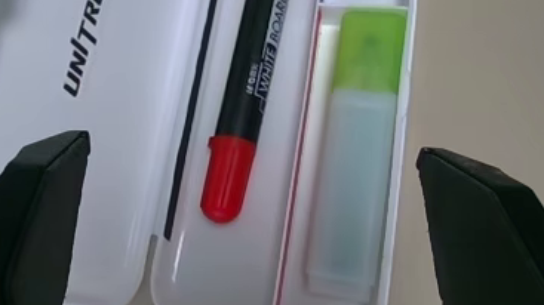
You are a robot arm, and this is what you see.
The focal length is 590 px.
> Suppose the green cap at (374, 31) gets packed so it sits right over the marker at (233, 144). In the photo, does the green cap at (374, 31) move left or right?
left
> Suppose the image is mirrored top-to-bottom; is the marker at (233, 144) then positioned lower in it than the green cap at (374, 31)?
no
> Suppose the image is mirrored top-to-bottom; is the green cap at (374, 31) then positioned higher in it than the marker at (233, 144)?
no
